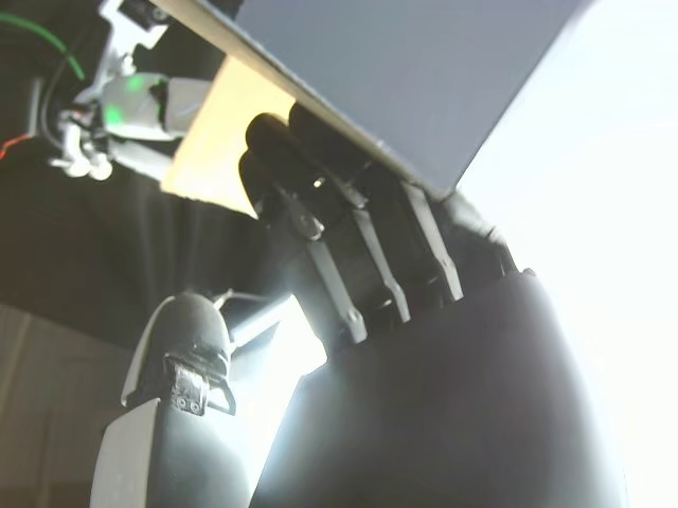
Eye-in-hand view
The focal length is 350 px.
depth from camera for point x=87, y=280
Answer in inches. Just the number. Answer: 31.2
Which of point x=283, y=334 and point x=63, y=233 is at the front, depth-wise? Answer: point x=283, y=334
how far away is point x=211, y=252 from the camera in this shot
Answer in inches. Just the number. Answer: 32.3
depth of point x=82, y=314
Answer in inches. Just the number. Answer: 32.5
